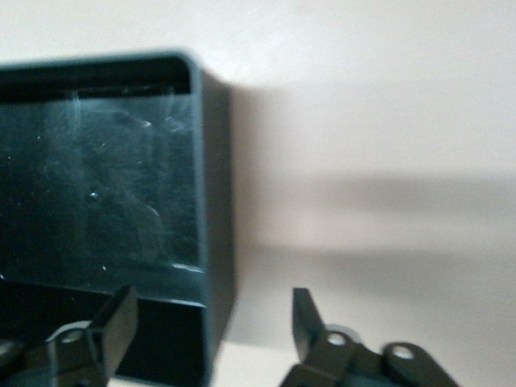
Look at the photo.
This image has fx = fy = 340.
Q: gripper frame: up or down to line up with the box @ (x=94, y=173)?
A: Move the gripper up.
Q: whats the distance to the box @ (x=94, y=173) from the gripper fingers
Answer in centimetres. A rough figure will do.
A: Something like 23 cm.
